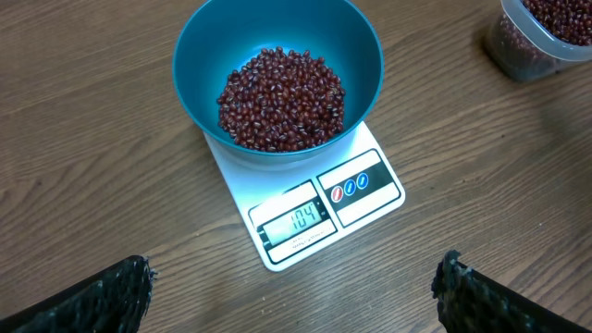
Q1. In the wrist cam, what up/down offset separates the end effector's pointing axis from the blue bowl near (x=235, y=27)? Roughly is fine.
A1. Should be 0.07 m up.

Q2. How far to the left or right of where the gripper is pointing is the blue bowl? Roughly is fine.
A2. Probably 0.06 m to the left.

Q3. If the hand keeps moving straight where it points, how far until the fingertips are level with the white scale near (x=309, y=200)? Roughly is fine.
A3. Roughly 0.17 m.

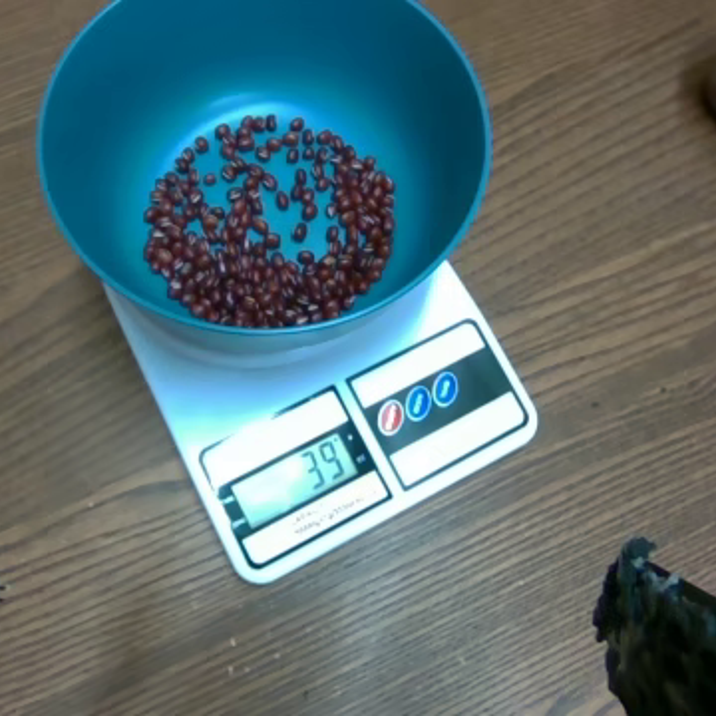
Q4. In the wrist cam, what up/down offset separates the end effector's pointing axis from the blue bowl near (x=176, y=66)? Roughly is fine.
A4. Should be 0.06 m up.

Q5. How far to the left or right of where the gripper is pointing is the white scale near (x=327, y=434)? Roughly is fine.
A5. Probably 0.01 m to the right.

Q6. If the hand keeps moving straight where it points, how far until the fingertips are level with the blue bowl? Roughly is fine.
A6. Roughly 0.25 m.

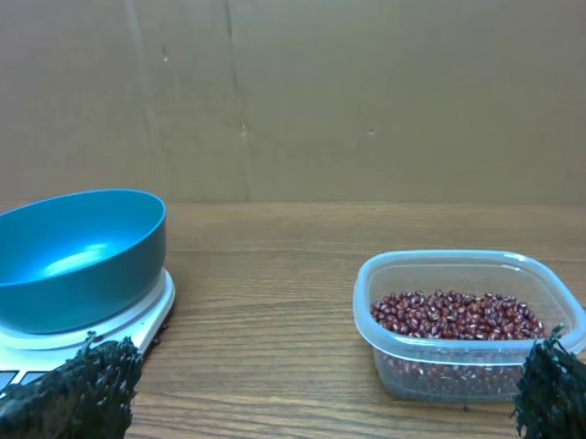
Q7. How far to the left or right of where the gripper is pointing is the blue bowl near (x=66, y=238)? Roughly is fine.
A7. Probably 0.28 m to the left.

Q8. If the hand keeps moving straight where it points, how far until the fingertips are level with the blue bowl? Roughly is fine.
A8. Roughly 0.28 m.

